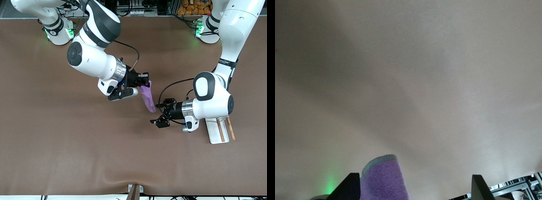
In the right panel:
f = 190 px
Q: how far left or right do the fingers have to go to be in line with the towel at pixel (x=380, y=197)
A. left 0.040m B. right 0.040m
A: A.
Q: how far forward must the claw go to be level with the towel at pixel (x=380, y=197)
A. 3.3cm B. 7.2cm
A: A.
